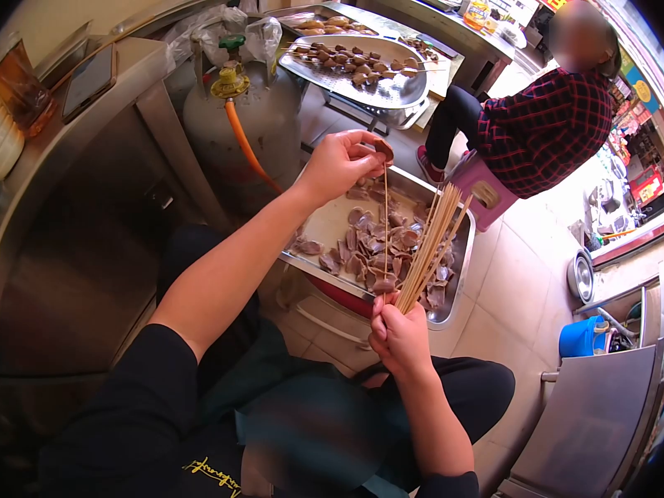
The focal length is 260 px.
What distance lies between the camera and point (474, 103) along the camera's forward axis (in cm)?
69.3

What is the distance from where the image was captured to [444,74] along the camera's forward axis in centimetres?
58.7

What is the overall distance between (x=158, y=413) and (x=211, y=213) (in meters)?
0.512

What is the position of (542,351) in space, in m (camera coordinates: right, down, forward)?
(1.164, 0.566, 0.959)

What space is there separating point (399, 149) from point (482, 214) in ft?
1.709

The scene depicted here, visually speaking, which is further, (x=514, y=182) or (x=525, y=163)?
(x=514, y=182)

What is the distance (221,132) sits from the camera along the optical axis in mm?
479

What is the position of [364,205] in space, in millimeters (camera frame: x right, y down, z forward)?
(63, -84, 487)

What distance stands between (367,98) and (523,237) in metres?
1.307

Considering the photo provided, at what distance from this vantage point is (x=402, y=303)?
0.333m

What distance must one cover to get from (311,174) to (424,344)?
26.5 centimetres

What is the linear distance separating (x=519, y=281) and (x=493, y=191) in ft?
1.988

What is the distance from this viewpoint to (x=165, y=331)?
23.8 centimetres

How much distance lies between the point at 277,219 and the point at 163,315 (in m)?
0.190

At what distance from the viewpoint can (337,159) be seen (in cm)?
31.6

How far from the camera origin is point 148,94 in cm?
23.7

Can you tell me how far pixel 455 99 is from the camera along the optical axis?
2.541 feet

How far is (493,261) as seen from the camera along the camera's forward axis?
108.1 centimetres

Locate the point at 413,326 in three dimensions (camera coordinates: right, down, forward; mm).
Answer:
(106, 101, 309)
